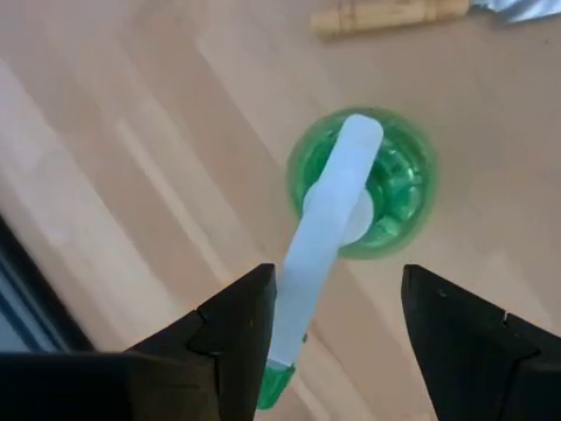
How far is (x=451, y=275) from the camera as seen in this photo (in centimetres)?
24.8

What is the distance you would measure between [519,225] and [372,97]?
0.12 m

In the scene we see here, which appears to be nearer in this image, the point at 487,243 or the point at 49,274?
the point at 487,243

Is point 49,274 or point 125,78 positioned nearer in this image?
point 125,78

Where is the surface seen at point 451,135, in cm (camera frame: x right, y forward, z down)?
(10.9, 23.4, -4.8)

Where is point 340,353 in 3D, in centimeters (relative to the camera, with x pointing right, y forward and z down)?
(4.5, 28.1, 10.8)

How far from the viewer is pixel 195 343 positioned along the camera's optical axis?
0.204 ft

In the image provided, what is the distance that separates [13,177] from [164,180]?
0.492 ft

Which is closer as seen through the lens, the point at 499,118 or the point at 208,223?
the point at 499,118

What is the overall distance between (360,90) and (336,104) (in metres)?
0.02

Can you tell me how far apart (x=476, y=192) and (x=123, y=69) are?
0.27 meters

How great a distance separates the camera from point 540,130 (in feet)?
0.72

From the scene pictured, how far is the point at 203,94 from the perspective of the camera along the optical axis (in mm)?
278

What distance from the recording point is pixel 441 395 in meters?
0.08

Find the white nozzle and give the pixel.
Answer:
(327, 222)

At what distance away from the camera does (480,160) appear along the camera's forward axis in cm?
23.1

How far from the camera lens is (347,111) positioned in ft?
0.82

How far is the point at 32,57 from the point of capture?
0.32 metres
